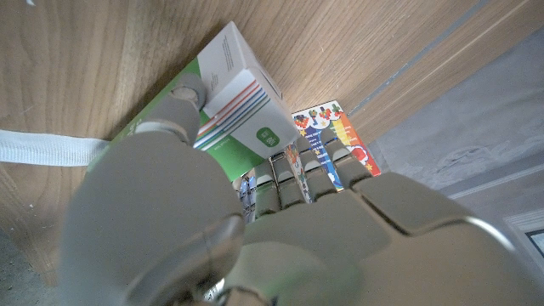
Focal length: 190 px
Compute the depth of the surface at (52, 113) in camera coordinates. About 162 millimetres
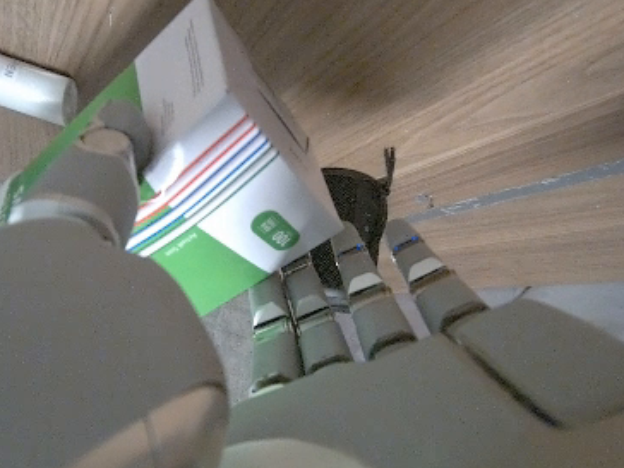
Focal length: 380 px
Compute the depth of the surface at (446, 304) in camera coordinates. About 115 millimetres
